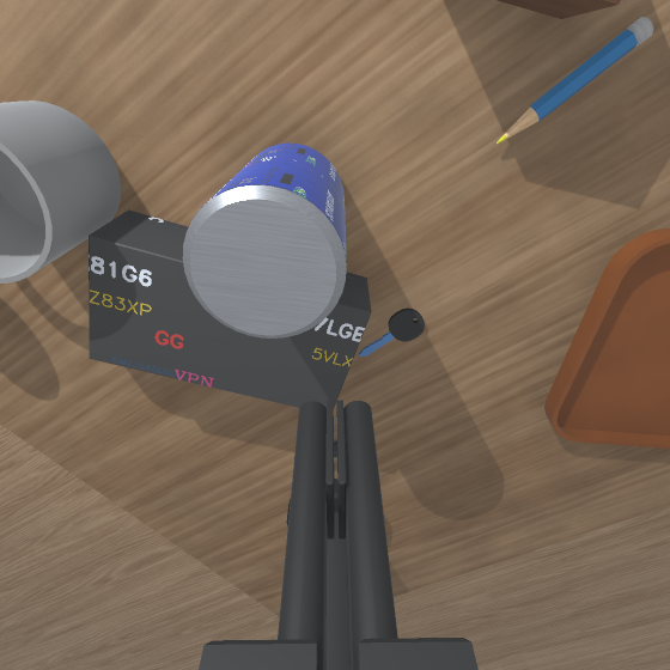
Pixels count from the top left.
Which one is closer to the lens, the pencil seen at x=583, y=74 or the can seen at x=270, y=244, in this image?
The can.
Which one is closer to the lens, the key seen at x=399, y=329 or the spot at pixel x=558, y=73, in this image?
The spot at pixel x=558, y=73.
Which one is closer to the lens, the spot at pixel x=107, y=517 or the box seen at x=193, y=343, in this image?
The box seen at x=193, y=343.
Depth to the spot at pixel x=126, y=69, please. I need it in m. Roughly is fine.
0.24 m.
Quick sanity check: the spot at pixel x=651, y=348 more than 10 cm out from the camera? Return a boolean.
True
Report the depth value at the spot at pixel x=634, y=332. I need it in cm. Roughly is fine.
32 cm.
